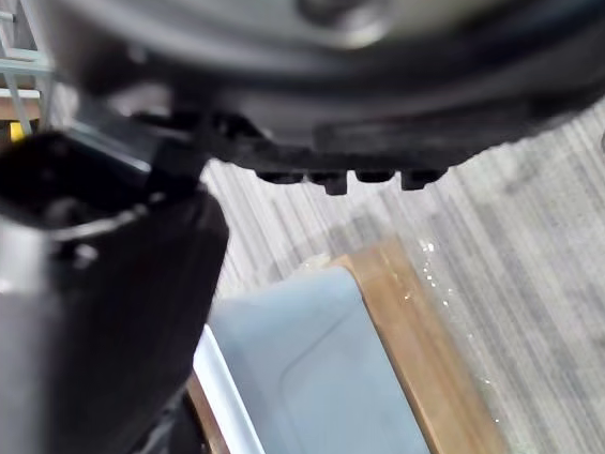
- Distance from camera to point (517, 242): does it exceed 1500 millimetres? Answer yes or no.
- No
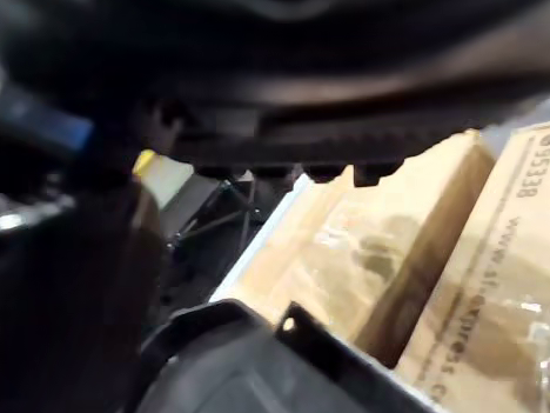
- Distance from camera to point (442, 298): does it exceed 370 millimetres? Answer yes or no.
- No
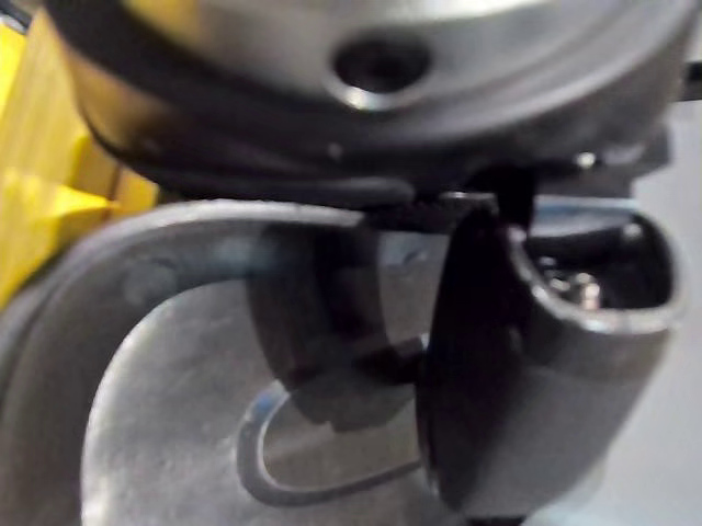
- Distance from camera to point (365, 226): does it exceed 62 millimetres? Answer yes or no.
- Yes
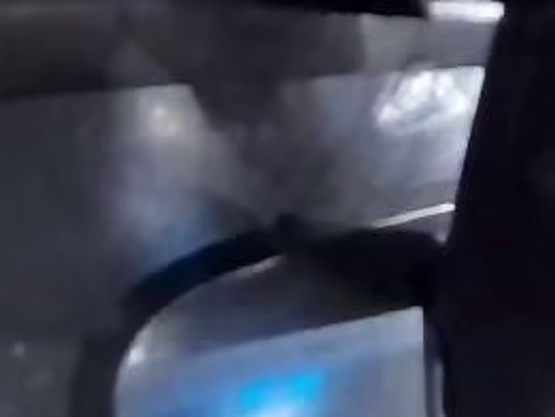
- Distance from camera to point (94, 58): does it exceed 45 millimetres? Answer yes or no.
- Yes
